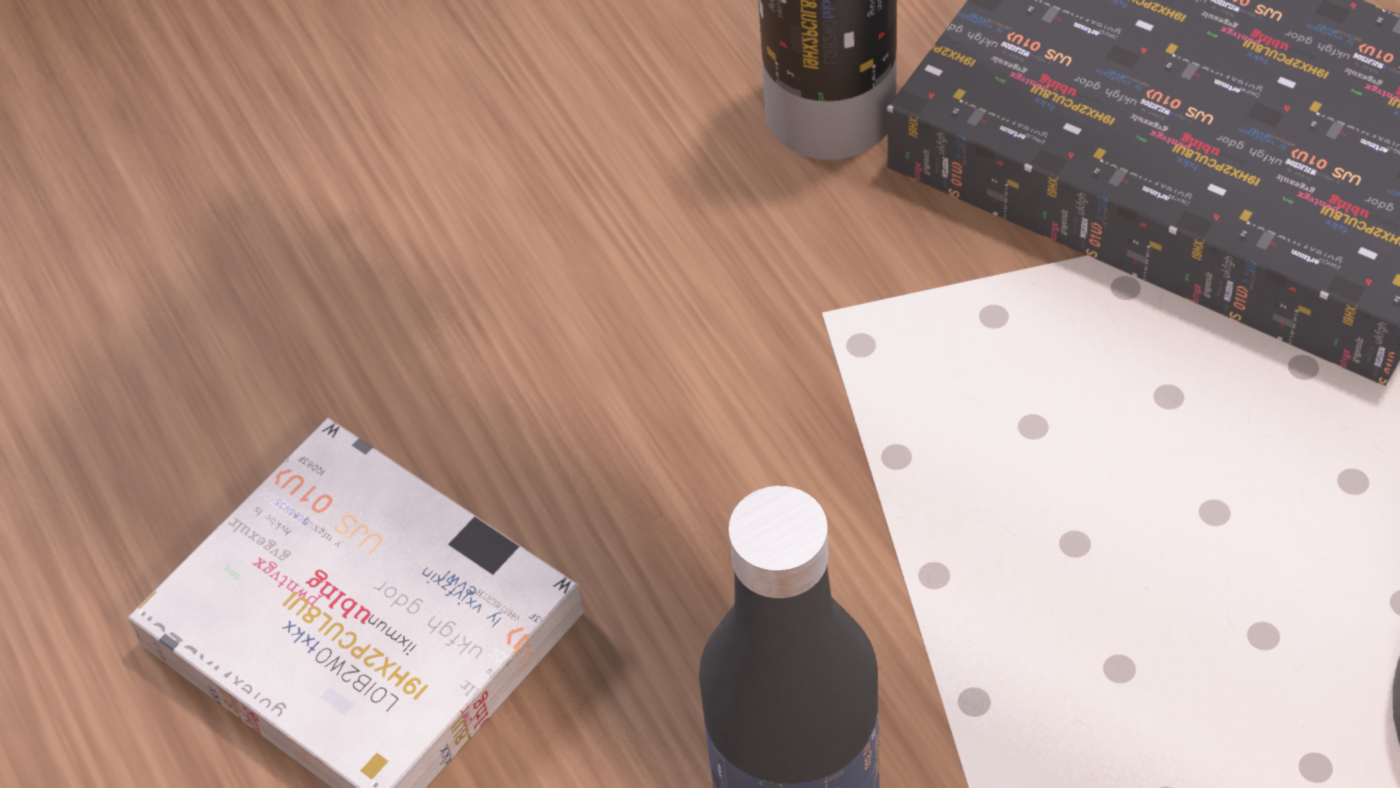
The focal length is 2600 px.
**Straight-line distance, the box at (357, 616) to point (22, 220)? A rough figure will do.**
287 mm.

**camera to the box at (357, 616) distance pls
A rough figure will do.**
1024 mm.

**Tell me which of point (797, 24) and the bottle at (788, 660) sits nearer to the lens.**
The bottle at (788, 660).

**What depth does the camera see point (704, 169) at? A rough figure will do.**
1173 mm.

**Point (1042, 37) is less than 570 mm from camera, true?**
No.

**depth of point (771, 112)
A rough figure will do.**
1170 mm.

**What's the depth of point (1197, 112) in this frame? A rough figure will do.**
1116 mm.

